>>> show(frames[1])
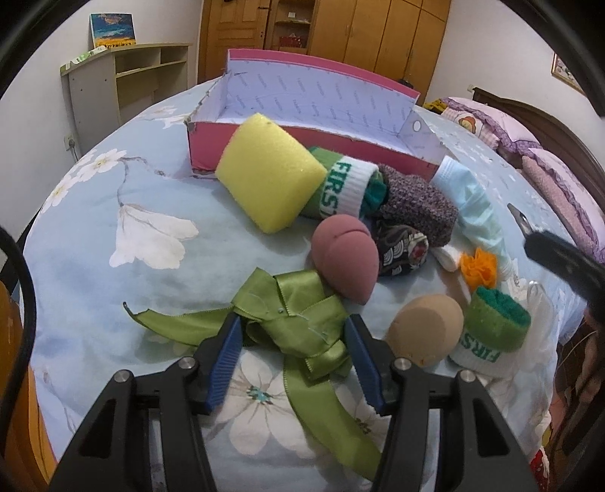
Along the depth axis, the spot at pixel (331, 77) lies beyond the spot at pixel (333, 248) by 0.12 meters.
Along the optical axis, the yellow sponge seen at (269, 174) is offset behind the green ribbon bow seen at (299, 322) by 0.03 meters.
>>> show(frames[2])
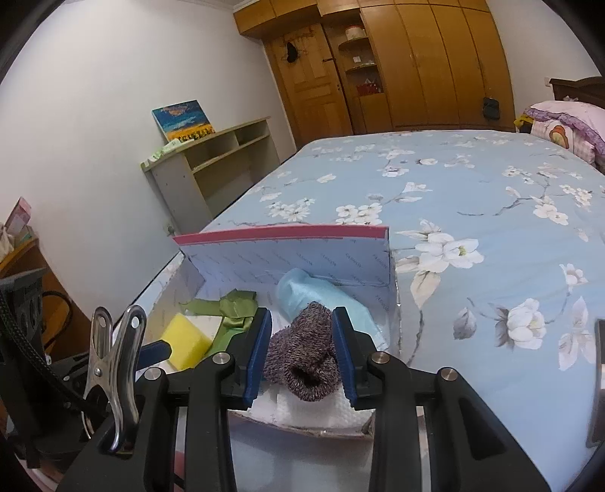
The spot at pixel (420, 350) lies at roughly 0.18 meters from the camera.
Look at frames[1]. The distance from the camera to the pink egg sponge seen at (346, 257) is 0.12 meters.
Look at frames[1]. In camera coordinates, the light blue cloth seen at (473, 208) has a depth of 0.15 meters.
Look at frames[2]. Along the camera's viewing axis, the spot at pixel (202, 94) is 1.56 meters out.
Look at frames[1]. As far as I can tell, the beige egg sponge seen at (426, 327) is 0.10 meters from the camera.
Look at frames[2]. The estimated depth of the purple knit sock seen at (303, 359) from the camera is 0.14 meters.
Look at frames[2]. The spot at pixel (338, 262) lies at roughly 0.24 meters from the camera.
